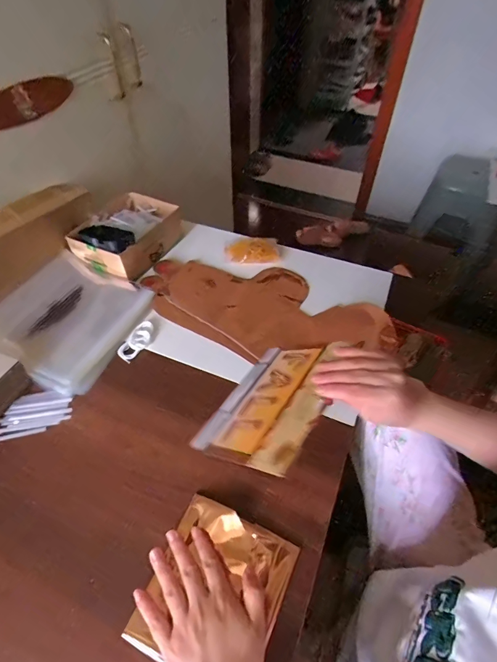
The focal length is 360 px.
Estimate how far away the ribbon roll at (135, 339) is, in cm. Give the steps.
Edges: (152, 323), (122, 360)
True size ≈ 7.5 cm
Apparent size = sqrt((152 - 122)^2 + (360 - 323)^2) = 48 px
Distance from the camera = focal length * true size / apparent size = 360 * 7.5 / 48 = 56.2 cm
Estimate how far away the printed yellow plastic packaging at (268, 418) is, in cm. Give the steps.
Edges: (341, 342), (255, 470)
True size ≈ 18.7 cm
Apparent size = sqrt((341 - 255)^2 + (470 - 342)^2) = 154 px
Distance from the camera = focal length * true size / apparent size = 360 * 18.7 / 154 = 43.7 cm
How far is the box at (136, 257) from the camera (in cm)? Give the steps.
Edges: (90, 267), (167, 202)
True size ≈ 19.1 cm
Apparent size = sqrt((167 - 90)^2 + (267 - 202)^2) = 101 px
Distance from the camera = focal length * true size / apparent size = 360 * 19.1 / 101 = 68.1 cm
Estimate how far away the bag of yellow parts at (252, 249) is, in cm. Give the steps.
Edges: (225, 250), (279, 250)
True size ≈ 10.7 cm
Apparent size = 279 - 225 = 54 px
Distance from the camera = focal length * true size / apparent size = 360 * 10.7 / 54 = 71.3 cm
